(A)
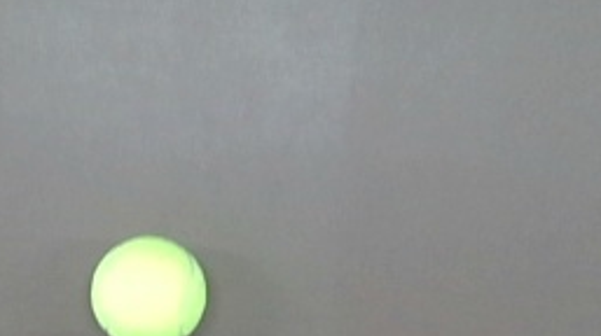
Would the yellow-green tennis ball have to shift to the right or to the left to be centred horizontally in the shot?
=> Right
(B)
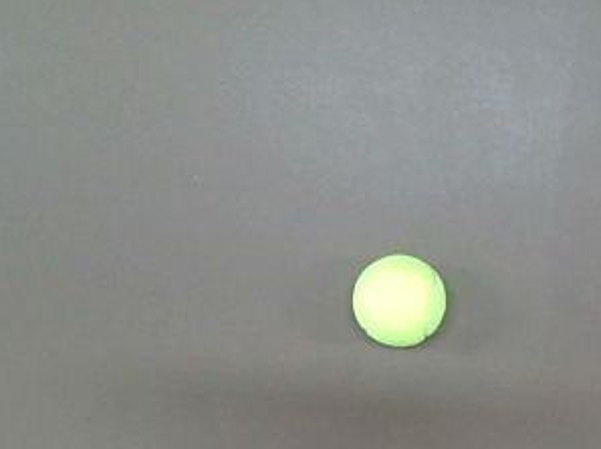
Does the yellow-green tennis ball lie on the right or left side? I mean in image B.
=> Right
